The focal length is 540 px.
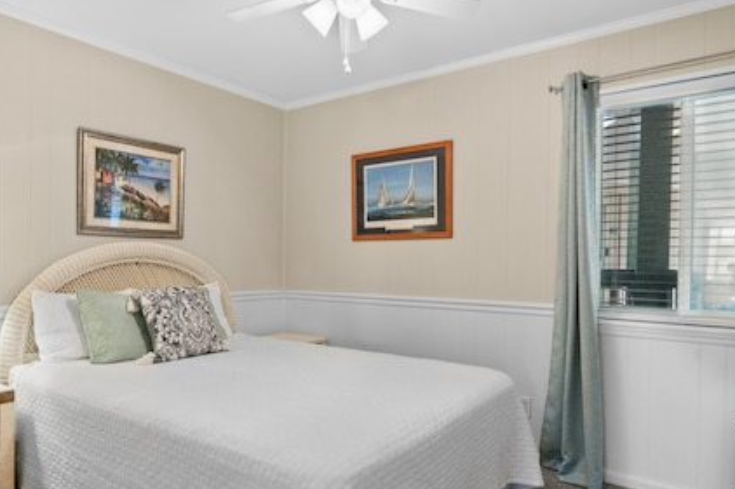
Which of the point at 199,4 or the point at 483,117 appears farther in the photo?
the point at 483,117

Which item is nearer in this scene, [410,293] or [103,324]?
[103,324]

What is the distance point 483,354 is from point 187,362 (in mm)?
1873

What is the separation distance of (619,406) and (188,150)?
3149mm

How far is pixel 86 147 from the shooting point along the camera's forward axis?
312 centimetres

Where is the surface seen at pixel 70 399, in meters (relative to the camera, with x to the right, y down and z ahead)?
(-1.24, 0.65, 2.16)

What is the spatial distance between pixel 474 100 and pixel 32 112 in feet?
8.74

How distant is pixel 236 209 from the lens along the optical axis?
4133 mm

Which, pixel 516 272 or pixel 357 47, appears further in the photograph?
pixel 516 272

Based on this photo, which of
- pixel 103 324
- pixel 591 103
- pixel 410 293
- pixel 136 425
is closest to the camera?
pixel 136 425

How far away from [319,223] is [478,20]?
1971 millimetres

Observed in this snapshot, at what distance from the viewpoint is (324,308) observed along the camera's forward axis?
4327 millimetres

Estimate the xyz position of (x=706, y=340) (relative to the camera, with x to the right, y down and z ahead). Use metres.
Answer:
(1.70, 0.49, 2.88)

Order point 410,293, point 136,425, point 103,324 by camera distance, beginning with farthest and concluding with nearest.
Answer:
point 410,293 → point 103,324 → point 136,425

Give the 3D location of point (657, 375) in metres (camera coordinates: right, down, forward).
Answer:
(1.54, 0.70, 3.01)

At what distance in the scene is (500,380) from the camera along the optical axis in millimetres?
2556

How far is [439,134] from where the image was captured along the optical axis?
377 centimetres

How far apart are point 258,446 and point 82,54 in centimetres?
268

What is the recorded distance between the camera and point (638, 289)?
3158 millimetres

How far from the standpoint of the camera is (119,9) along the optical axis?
9.28 feet

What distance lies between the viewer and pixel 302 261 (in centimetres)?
447

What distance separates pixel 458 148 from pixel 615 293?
131cm

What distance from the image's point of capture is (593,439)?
297cm
